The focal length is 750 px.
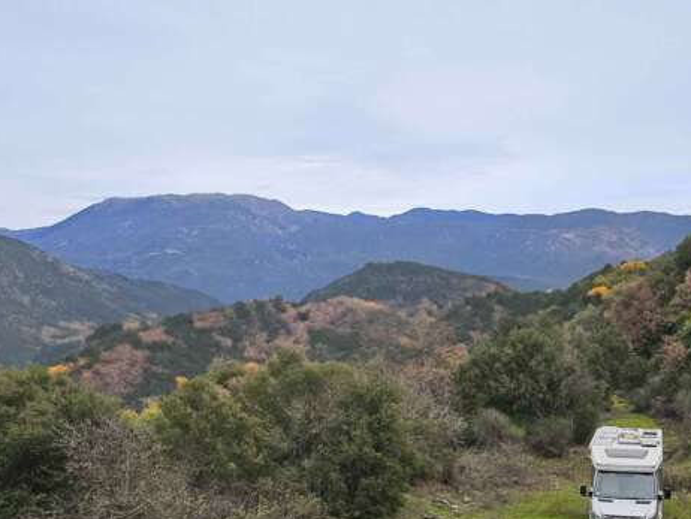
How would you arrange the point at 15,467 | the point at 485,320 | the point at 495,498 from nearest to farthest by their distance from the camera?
the point at 15,467, the point at 495,498, the point at 485,320

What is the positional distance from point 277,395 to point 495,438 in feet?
28.8

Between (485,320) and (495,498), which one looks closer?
(495,498)

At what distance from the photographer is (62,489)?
54.2ft

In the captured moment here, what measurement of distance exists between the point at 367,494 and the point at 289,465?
7.29ft

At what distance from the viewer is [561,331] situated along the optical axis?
35832 mm

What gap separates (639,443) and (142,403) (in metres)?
48.9

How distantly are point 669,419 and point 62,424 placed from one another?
21.8m

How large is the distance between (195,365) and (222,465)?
56264 mm

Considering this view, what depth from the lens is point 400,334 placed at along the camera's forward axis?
7402 cm

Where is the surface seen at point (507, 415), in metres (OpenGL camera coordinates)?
(5.92, -5.72, -26.67)

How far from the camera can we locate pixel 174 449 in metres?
18.2

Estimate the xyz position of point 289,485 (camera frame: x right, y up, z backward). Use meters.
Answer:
(-1.35, -5.52, -17.77)

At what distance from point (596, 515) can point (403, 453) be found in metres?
5.58

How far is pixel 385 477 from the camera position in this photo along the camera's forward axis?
58.0 ft

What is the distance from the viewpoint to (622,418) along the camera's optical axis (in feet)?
94.5

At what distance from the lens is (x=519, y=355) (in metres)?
27.0

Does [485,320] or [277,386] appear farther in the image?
[485,320]

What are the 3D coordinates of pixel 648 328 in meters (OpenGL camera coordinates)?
(15.17, -3.55, -36.99)

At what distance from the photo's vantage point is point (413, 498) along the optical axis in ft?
64.9

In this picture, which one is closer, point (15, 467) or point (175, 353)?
point (15, 467)

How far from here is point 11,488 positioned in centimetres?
1643

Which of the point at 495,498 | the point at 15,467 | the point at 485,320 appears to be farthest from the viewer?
the point at 485,320
